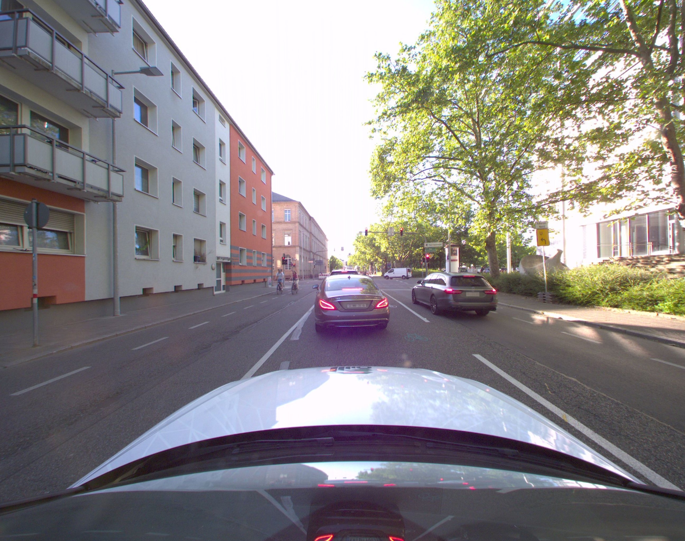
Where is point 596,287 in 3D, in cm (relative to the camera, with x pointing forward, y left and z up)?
(920, -893, -64)

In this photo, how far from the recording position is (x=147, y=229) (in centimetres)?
1110

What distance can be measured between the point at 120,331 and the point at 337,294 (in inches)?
243

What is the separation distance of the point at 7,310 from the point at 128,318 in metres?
2.63

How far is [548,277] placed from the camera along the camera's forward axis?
37.7ft

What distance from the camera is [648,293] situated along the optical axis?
7.60m

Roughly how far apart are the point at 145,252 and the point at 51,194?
4.24 meters

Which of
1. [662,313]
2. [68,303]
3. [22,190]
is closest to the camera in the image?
[22,190]

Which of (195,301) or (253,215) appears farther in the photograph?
(253,215)

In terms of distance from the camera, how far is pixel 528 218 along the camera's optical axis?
19172mm

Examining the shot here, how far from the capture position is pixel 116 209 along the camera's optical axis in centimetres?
915

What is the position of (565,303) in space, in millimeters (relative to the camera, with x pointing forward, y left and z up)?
(10245, -8717, -1381)

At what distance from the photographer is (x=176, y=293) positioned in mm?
12774

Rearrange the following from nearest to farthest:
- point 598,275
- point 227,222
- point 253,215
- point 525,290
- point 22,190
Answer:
1. point 22,190
2. point 598,275
3. point 525,290
4. point 227,222
5. point 253,215

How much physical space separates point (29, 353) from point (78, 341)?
858 millimetres

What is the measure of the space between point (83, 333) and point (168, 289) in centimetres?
548

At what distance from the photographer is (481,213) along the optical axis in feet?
55.2

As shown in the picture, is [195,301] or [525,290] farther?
[195,301]

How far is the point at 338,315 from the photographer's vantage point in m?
5.68

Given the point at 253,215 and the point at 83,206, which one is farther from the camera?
the point at 253,215

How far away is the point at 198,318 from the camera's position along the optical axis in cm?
908

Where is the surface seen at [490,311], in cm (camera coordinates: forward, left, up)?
(855, -477, -140)

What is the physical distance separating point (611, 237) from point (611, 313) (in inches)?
841
